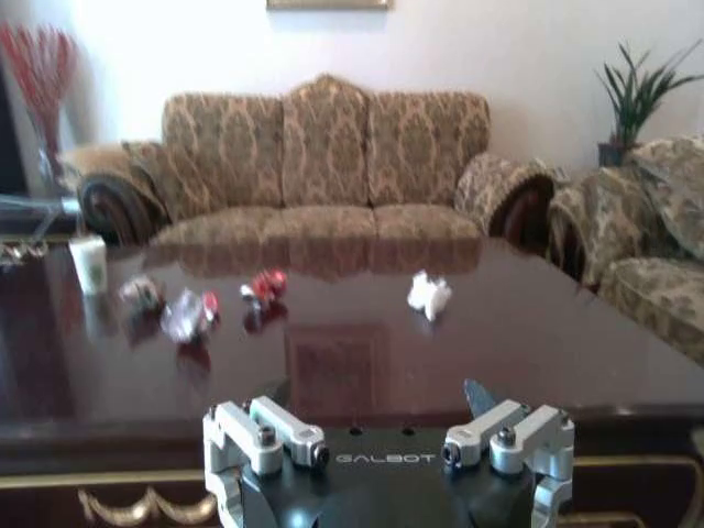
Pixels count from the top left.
Pixel 184,129 — depth? (Unit: metres)
roughly 2.22 metres
Pixel 77,30 and pixel 350,197: distance? (Unit: metres)
roughly 2.03 metres
how about pixel 248,217, is it farther than 3 metres from the camera
nope
What's the distance from my viewpoint to pixel 200,325? (Unit: metres)
roughly 0.72 metres
